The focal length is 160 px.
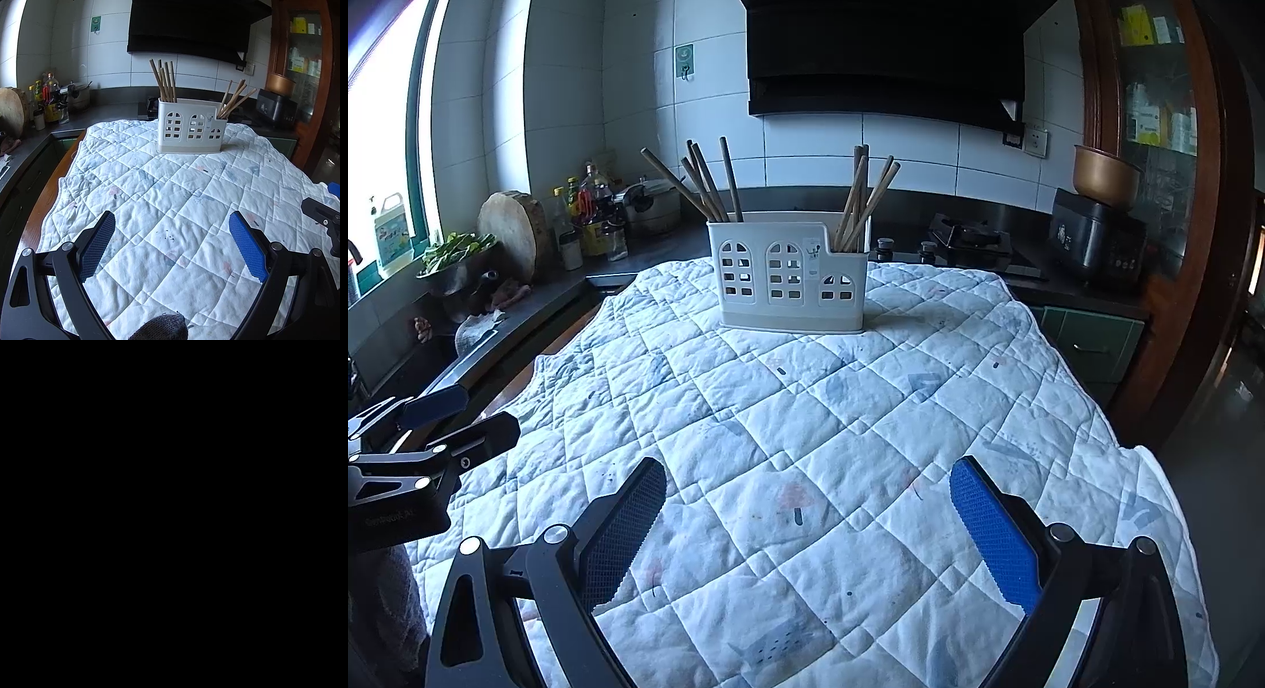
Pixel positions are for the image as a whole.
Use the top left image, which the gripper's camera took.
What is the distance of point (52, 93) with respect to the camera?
62.8 centimetres

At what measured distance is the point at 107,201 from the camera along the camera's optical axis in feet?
0.940

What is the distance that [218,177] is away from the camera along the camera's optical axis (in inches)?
14.73

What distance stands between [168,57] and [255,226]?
3.838ft

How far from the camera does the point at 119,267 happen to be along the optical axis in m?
0.185

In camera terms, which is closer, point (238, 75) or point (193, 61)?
point (193, 61)

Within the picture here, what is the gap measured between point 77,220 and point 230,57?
1325 millimetres

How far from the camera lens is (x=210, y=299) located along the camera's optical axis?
153 mm

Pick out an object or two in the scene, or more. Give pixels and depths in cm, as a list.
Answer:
- bench [40,209]: 25.2 cm
- quilted cloth [170,209]: 28.4 cm

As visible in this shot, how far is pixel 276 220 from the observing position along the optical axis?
265 millimetres

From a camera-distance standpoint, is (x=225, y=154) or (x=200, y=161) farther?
(x=225, y=154)

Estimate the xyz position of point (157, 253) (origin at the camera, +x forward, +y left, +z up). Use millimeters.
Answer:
(211, 18, -120)

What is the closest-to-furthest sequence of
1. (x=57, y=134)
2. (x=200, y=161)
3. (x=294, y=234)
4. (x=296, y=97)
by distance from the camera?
(x=294, y=234)
(x=200, y=161)
(x=57, y=134)
(x=296, y=97)

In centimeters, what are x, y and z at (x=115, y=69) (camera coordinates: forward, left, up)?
(94.9, 39.3, 71.4)

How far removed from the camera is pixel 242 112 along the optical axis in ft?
3.181

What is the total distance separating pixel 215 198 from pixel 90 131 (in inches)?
20.15

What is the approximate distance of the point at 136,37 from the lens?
786mm

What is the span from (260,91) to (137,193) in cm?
117.5
